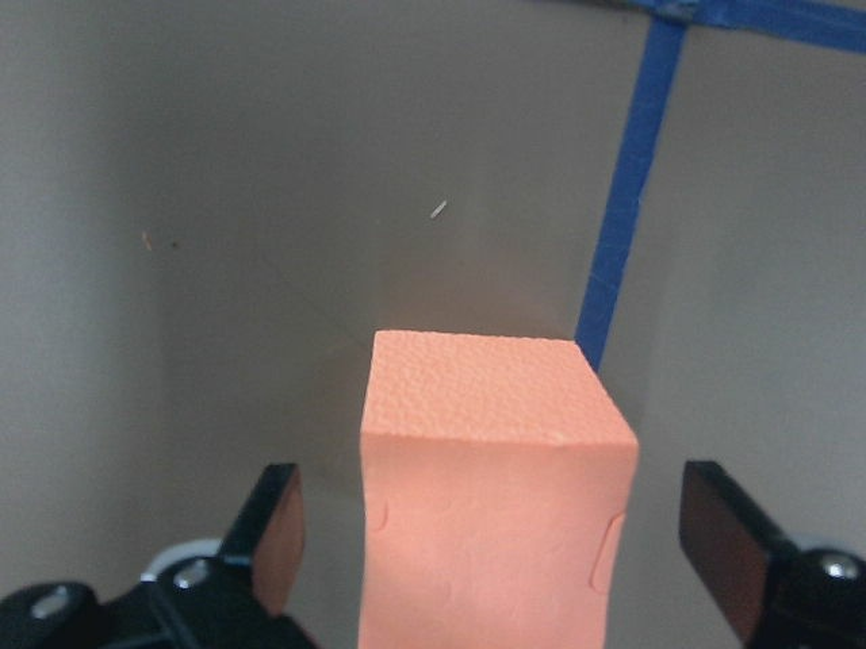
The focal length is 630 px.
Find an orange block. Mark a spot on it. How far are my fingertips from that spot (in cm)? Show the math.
Where the fingertips would meet: at (489, 476), depth ≈ 15.9 cm
Orange block: at (501, 449), depth ≈ 13.2 cm
Forward = object depth - fingertip depth = 13.2 - 15.9 = -2.7 cm
Right of the fingertips ≈ 0.0 cm
Down from the fingertips ≈ -1.2 cm
Total distance = sqrt(forward^2 + right^2 + down^2) = sqrt((-2.7)^2 + 0.0^2 + (-1.2)^2) = 3.0 cm
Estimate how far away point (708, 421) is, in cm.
20.2
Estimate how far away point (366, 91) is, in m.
0.164
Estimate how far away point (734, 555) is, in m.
0.117
